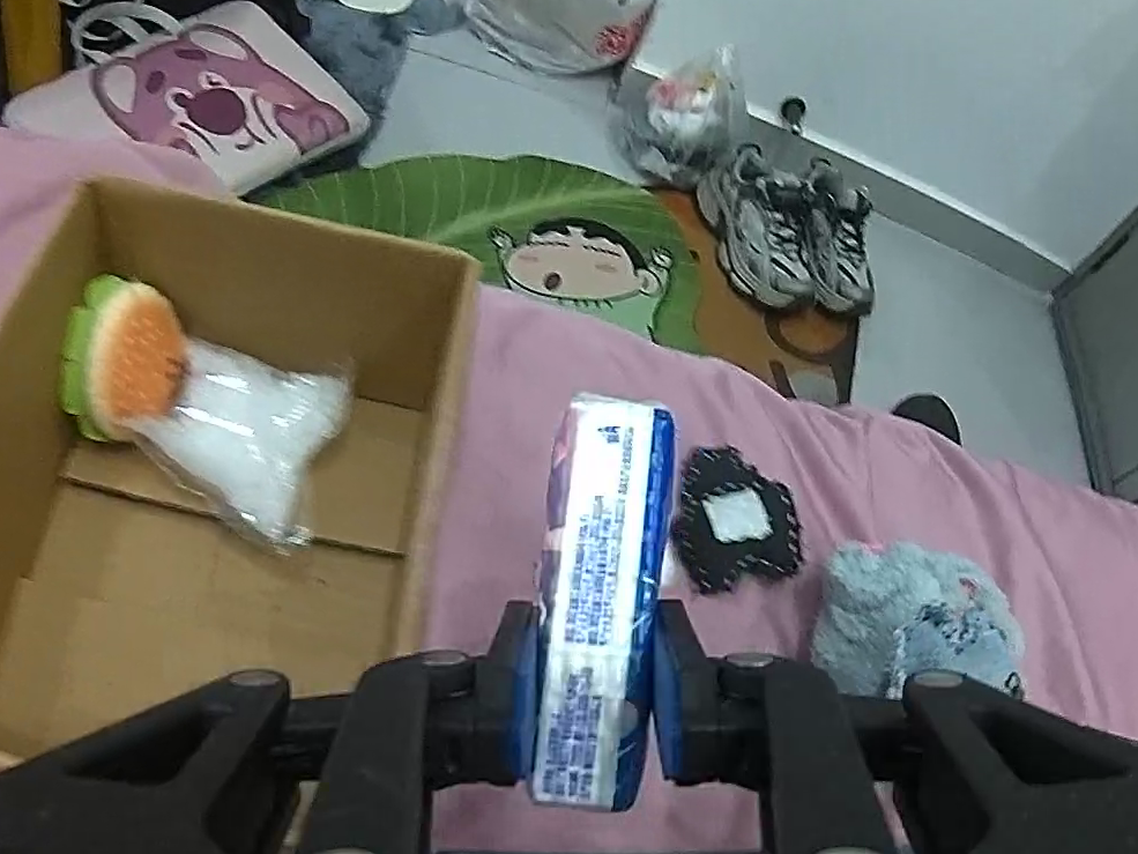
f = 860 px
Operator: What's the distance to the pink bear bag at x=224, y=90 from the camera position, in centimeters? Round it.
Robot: 93 centimeters.
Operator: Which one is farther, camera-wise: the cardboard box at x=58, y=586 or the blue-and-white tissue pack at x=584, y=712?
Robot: The cardboard box.
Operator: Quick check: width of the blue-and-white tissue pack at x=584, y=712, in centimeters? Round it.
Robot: 2 centimeters.
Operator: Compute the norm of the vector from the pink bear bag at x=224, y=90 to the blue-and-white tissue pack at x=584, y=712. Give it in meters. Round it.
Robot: 1.02 meters.
